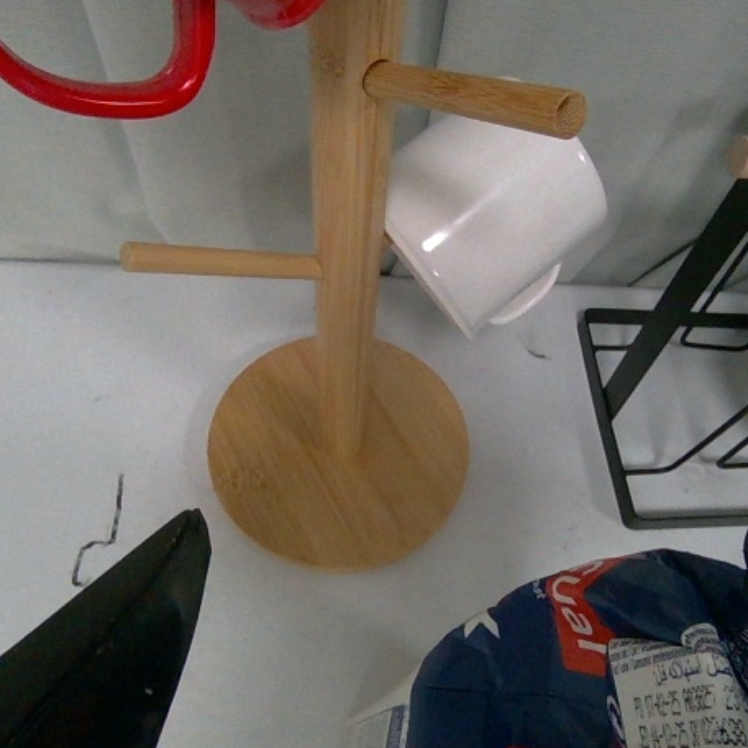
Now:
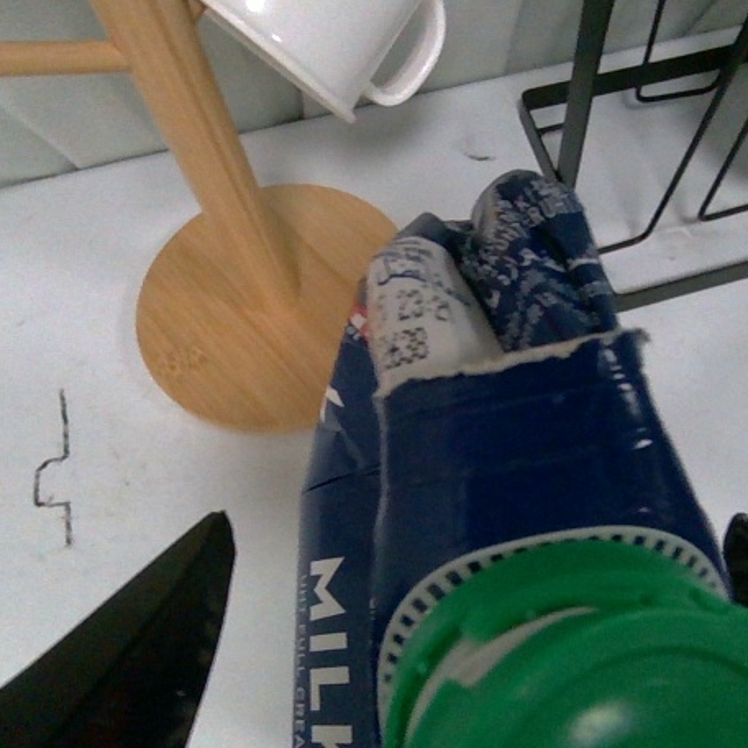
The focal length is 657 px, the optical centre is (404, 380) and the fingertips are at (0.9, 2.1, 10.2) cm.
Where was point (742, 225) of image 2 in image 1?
out of view
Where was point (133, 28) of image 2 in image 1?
[344, 256]
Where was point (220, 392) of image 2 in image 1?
[273, 519]
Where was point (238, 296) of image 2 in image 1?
[307, 431]
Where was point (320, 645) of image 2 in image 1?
out of view
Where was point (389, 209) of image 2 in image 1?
[454, 384]
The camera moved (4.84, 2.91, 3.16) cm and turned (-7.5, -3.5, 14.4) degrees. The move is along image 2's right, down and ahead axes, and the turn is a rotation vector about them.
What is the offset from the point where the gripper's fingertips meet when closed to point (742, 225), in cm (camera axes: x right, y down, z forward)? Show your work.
Match in image 1: out of view, so can't triangulate
Depth by eye ≈ 30.1 cm
Right of the camera ≈ 15.6 cm
Down from the camera ≈ -7.2 cm
Offset = (right, down, depth) − fingertips = (15.6, -7.2, 30.1) − (0.9, 2.1, 10.2) = (14.7, -9.3, 19.9) cm
Between the fingers? no
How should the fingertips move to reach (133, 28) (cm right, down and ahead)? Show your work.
Match in image 1: (344, 256)
Lens distortion: small
With the camera's turn undone = (344, 256) rotated by (7.5, 3.5, -14.4) degrees = (342, 181)
Parallax in x = 342 − 133 = 209 px
Pixels from centre = 342 − 404 = -62 px
Depth = (focal length × move right − pixels from centre × move ahead) ÷ parallax = (657 × 4.84 − (-62) × 3.16) ÷ 209 = (3179.88 − (-195.92)) ÷ 209 = 3375.8 ÷ 209 = 16.2 cm
Right of the camera ≈ -6.8 cm
Down from the camera ≈ -8.8 cm
Offset = (right, down, depth) − fingertips = (-6.8, -8.8, 16.2) − (0.9, 2.1, 10.2) = (-7.7, -10.9, 6.0) cm
Between the fingers? no
